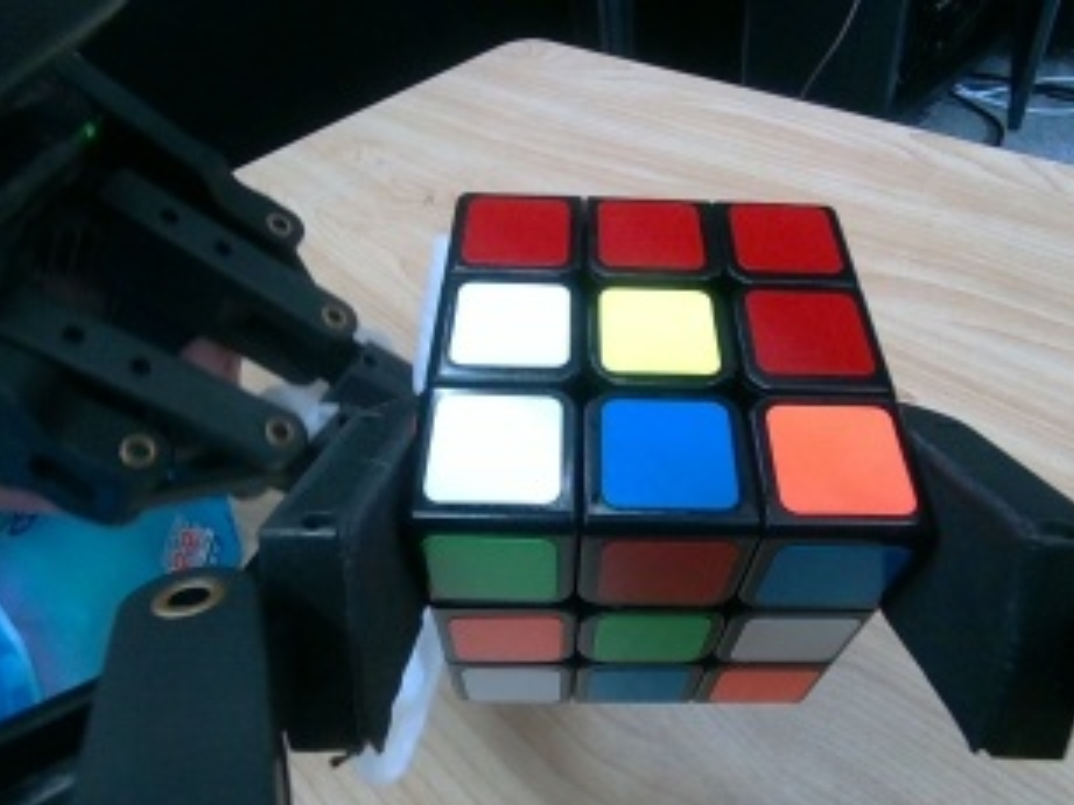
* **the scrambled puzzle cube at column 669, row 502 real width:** 5.0 cm
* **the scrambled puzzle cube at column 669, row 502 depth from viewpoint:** 7.3 cm
